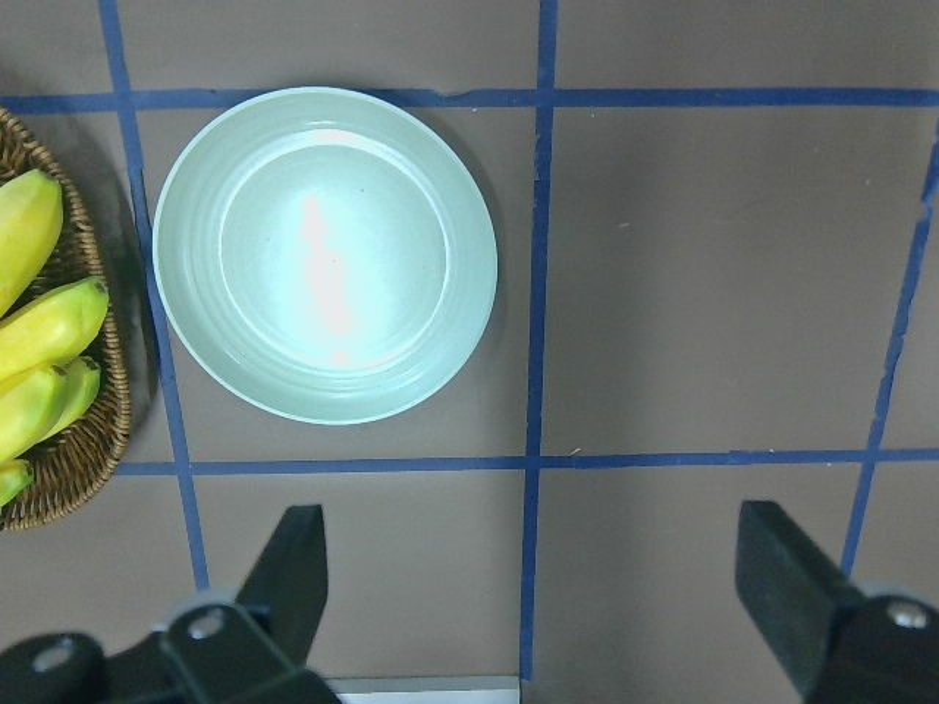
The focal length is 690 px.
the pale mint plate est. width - 20 centimetres
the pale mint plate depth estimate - 41 centimetres
